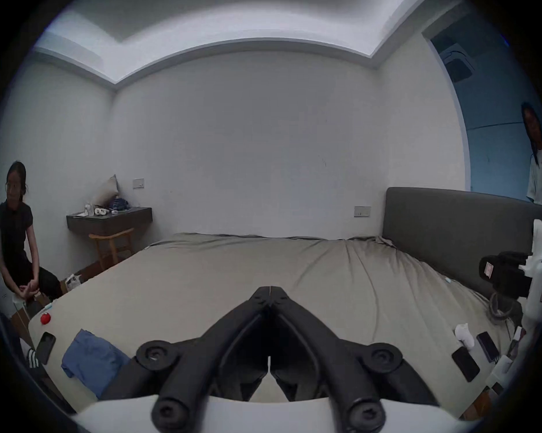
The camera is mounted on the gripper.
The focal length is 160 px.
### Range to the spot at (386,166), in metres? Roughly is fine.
1.26 m

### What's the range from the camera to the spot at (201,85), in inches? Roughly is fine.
45 in

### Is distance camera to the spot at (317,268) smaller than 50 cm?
Nope

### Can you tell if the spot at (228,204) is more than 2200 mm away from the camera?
Nope

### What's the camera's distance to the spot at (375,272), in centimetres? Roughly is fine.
75 cm

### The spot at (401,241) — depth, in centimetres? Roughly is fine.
106 cm

